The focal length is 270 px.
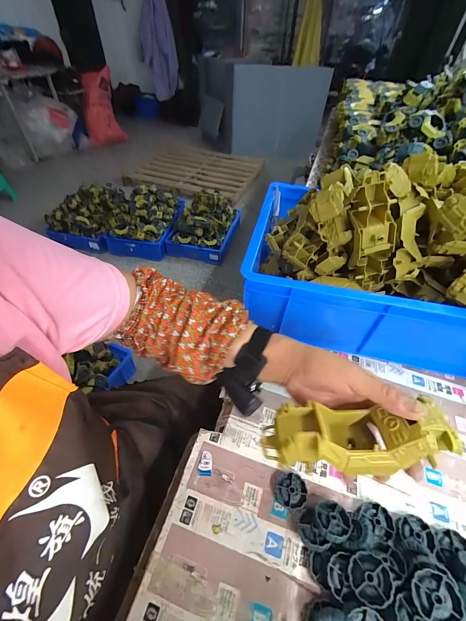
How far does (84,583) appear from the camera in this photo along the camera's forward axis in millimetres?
261

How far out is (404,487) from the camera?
1.145 feet

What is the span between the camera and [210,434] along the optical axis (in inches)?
15.07

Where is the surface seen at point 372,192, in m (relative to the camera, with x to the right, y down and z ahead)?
(0.215, -0.183, 0.413)

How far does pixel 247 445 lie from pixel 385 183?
431 mm

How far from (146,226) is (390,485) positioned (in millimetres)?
1901

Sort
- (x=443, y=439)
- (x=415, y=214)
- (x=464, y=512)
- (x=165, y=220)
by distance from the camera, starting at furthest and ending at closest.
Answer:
(x=165, y=220)
(x=415, y=214)
(x=464, y=512)
(x=443, y=439)

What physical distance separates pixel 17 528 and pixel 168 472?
27.5cm

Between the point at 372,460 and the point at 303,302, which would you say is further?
the point at 303,302

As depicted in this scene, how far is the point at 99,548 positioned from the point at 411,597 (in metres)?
0.32

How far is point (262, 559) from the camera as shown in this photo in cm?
29.7

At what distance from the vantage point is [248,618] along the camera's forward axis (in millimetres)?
269

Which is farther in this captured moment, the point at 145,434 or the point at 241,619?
the point at 145,434

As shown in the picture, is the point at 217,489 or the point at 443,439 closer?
the point at 443,439

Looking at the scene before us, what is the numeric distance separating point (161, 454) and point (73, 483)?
21.7cm

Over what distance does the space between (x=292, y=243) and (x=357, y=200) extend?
0.405ft

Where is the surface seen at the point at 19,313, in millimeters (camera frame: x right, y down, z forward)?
(-179, 2, 222)

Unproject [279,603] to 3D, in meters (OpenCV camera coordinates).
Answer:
(0.049, 0.305, 0.277)

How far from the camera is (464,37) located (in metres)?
1.74

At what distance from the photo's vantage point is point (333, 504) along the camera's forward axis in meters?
0.32

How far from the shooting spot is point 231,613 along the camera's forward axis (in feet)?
0.89

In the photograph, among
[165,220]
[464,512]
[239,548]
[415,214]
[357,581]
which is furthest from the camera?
[165,220]

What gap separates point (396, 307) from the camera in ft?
1.28
